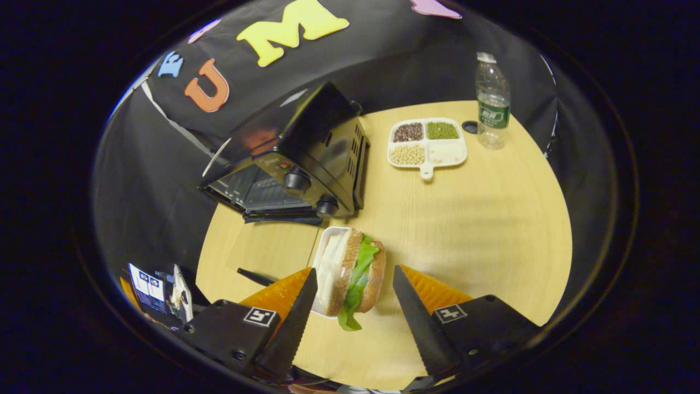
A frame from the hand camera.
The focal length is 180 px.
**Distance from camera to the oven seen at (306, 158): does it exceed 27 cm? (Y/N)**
N

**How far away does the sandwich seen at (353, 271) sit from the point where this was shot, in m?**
0.159 m

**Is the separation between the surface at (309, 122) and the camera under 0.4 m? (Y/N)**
Y

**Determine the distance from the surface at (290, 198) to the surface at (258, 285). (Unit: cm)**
25.6 cm

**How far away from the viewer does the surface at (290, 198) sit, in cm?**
35.2 cm

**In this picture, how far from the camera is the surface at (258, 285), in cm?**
33.3 cm

